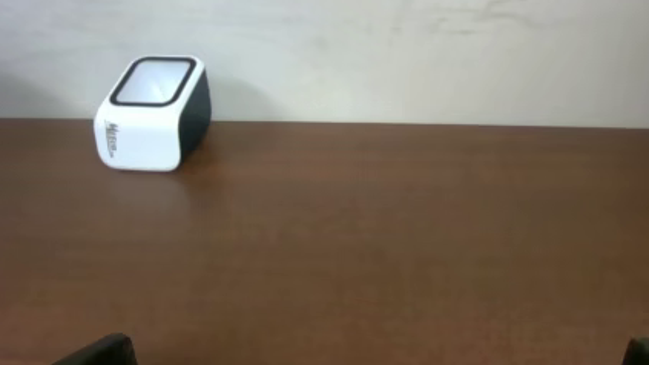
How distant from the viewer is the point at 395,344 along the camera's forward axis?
317mm

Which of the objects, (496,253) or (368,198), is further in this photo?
(368,198)

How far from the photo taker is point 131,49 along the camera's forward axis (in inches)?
24.68

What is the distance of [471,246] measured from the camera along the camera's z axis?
400 mm

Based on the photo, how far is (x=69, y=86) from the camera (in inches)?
26.17

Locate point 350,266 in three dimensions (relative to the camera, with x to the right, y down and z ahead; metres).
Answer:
(0.021, 0.065, 0.388)

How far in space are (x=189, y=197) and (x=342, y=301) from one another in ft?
0.688

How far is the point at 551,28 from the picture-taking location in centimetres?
54.2

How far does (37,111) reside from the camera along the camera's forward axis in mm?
690

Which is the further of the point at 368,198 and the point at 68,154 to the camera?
the point at 68,154

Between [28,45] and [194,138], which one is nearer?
[194,138]

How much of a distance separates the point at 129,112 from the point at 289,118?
0.646ft

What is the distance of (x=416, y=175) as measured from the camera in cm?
51.0

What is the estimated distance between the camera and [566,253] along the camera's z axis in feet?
1.254

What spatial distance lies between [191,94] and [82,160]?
0.146 m

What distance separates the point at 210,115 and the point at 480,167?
34.9cm

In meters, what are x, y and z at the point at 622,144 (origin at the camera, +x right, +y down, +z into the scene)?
(0.349, -0.044, 0.549)

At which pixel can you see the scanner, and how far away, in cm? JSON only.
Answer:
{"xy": [152, 115], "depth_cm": 51.4}
